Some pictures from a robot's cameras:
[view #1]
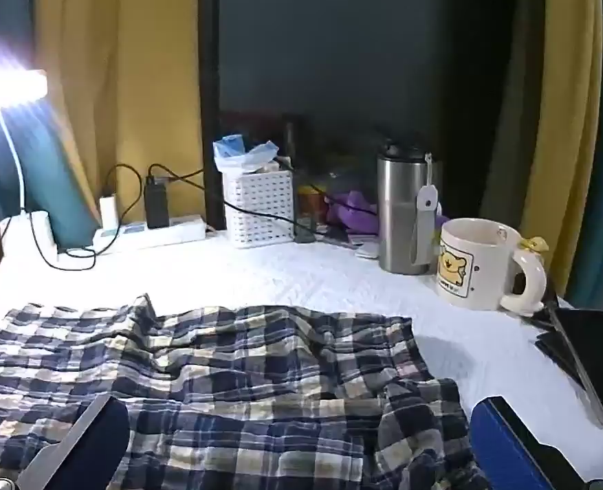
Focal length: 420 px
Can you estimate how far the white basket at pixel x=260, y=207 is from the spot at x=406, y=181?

233 millimeters

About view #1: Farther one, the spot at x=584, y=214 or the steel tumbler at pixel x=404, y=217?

the spot at x=584, y=214

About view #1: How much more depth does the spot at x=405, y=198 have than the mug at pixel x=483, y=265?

70 millimeters

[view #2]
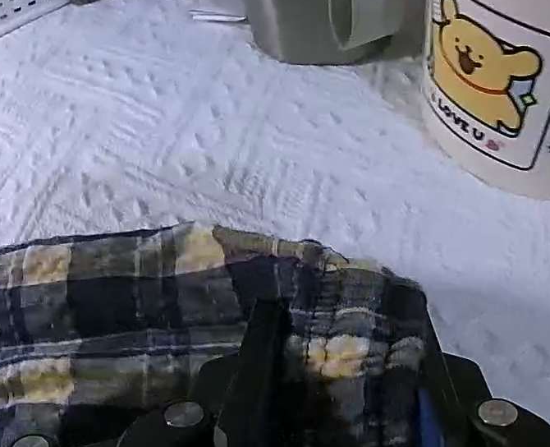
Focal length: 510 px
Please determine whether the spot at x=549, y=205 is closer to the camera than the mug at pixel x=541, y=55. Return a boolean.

false

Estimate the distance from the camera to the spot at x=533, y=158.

150 millimeters

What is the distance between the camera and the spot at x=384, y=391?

96 millimeters

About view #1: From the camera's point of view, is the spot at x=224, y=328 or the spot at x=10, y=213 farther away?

the spot at x=10, y=213

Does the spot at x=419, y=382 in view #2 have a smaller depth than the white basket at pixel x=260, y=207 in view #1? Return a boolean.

true

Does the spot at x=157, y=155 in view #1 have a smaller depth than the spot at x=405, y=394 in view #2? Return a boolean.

false

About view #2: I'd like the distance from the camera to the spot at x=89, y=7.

292 millimeters

